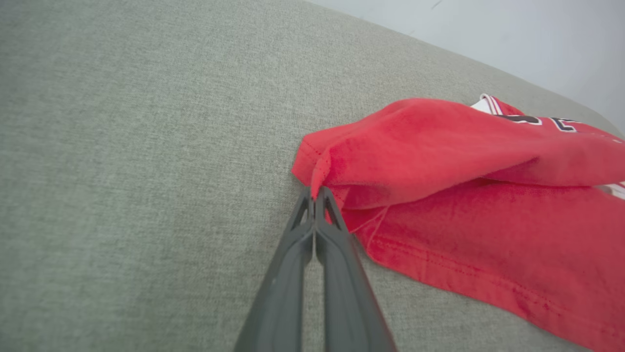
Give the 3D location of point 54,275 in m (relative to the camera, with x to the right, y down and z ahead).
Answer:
(-0.095, 0.039, 0.083)

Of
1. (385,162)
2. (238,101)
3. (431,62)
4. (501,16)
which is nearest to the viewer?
(385,162)

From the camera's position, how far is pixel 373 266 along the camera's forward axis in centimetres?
11.9

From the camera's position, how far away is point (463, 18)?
43.2cm

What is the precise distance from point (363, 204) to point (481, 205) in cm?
6.9

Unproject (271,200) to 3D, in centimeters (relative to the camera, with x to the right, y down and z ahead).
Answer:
(-2.0, 1.5, 11.8)

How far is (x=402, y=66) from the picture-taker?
0.224 meters

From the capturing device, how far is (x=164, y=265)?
94 mm

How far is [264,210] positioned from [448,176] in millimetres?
94

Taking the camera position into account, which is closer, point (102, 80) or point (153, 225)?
point (153, 225)

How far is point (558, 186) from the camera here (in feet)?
0.439

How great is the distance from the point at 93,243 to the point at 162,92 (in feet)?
0.274

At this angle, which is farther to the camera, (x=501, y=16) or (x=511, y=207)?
(x=501, y=16)

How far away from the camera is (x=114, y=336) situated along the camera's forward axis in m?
0.081

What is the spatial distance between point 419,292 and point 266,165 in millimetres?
101

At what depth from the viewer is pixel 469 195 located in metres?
0.131

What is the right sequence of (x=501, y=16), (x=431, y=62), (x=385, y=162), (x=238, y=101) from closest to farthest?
(x=385, y=162), (x=238, y=101), (x=431, y=62), (x=501, y=16)

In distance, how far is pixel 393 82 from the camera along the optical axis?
0.202 metres

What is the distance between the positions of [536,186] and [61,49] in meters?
0.289

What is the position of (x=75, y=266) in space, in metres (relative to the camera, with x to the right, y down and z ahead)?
(-0.089, 0.037, 0.086)

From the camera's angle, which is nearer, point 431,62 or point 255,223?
point 255,223

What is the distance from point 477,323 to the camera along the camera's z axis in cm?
12.1

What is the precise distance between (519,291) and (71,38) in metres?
0.304
